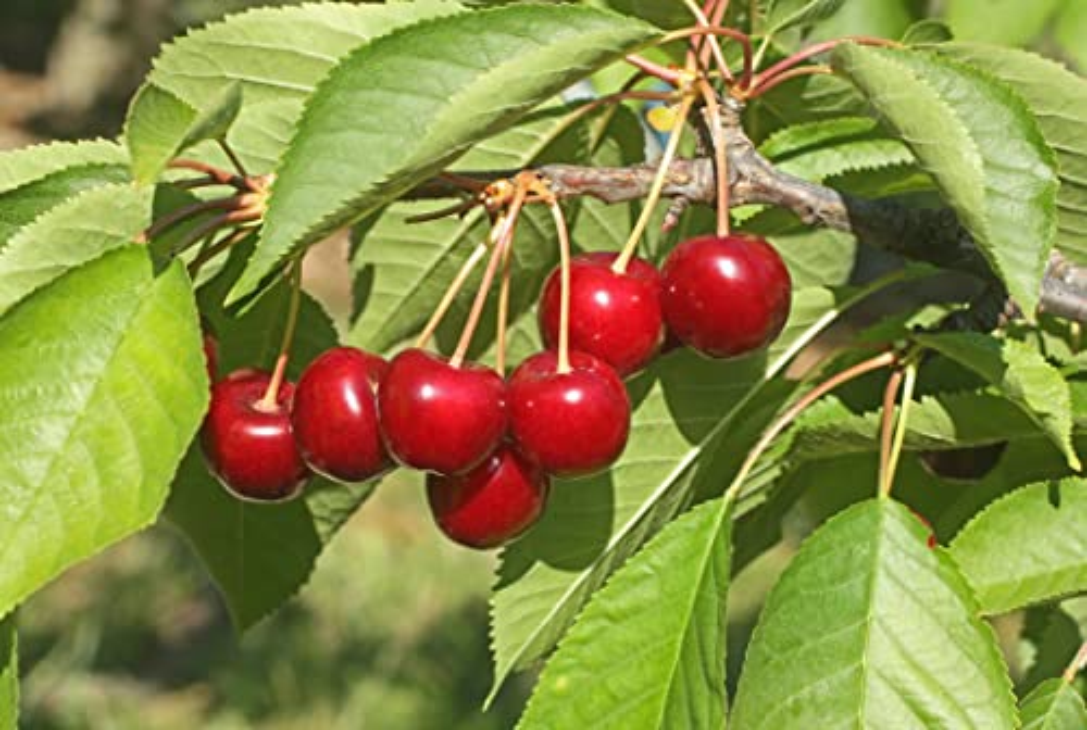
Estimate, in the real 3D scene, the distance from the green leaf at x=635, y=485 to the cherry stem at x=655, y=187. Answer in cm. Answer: 7.8
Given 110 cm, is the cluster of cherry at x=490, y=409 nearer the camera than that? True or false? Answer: true
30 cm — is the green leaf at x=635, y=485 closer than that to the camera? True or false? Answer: false
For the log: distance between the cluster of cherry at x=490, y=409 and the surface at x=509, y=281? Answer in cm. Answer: 7.8
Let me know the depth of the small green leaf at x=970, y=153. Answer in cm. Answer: 42.0
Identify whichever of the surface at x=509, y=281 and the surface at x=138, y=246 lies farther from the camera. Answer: surface at x=509, y=281
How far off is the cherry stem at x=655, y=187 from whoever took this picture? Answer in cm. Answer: 47.0
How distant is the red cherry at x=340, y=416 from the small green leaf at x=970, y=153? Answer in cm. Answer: 11.8
